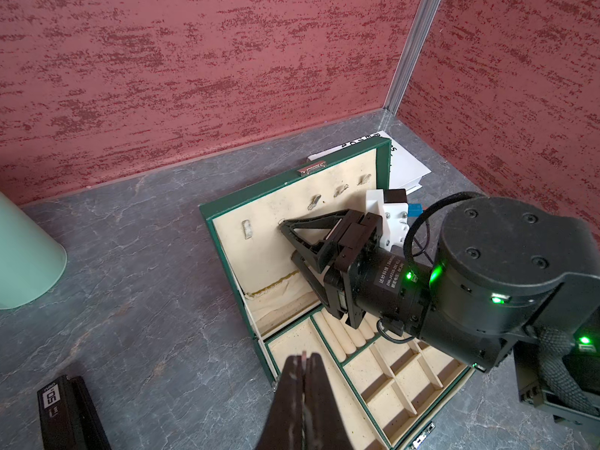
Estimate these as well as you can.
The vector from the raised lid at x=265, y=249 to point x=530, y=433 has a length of 415 millimeters.
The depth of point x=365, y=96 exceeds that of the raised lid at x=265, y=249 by 451 millimeters.
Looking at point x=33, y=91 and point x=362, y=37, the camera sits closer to point x=33, y=91.
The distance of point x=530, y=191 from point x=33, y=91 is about 940 millimeters.
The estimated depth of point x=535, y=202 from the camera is 566 millimeters.
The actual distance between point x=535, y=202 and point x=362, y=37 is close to 536 millimeters.
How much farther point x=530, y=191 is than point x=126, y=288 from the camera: 183 millimeters.
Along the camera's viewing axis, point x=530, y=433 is 328 millimeters out.
